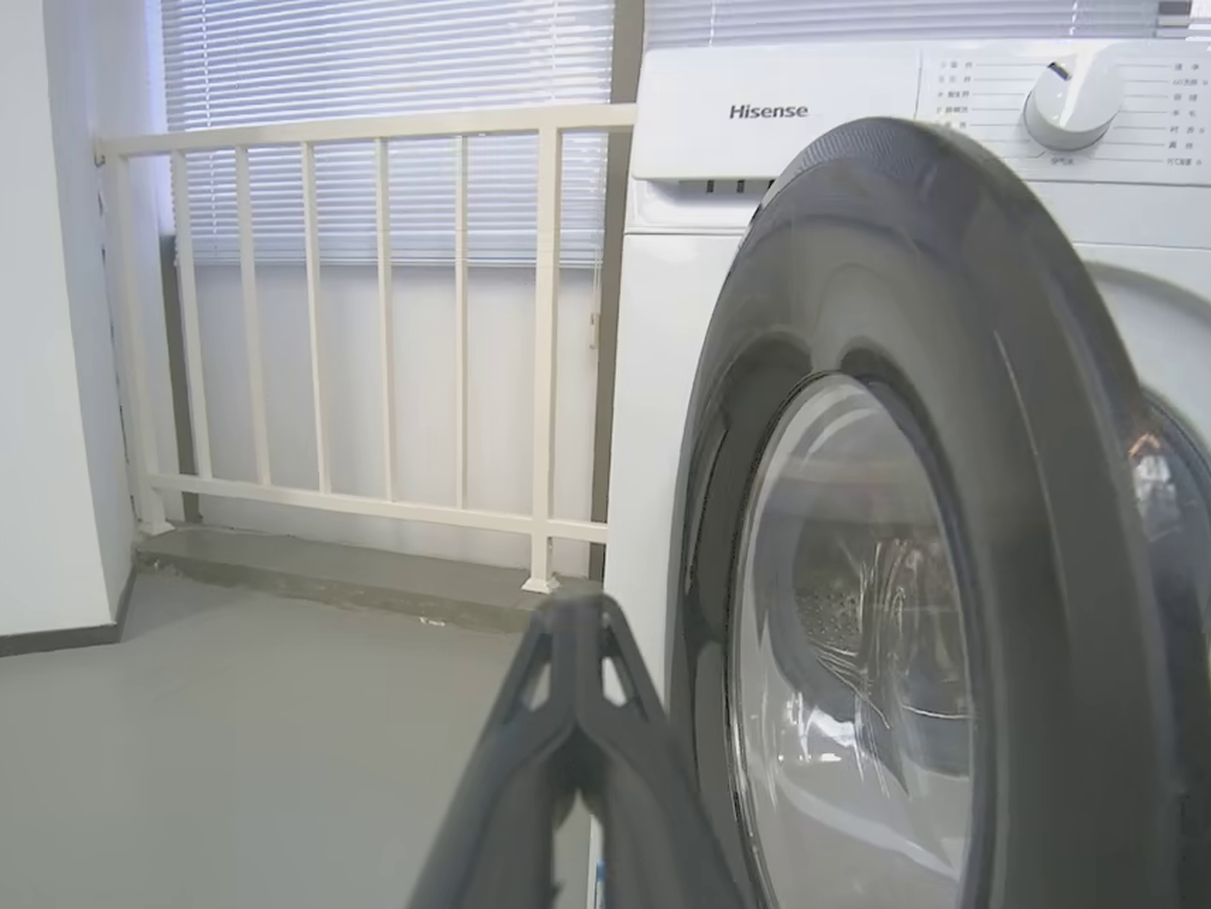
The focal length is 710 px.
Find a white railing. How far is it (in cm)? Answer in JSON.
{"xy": [544, 122], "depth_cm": 119.1}
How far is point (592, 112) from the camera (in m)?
1.171
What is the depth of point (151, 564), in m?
1.686
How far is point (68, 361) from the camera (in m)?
1.216
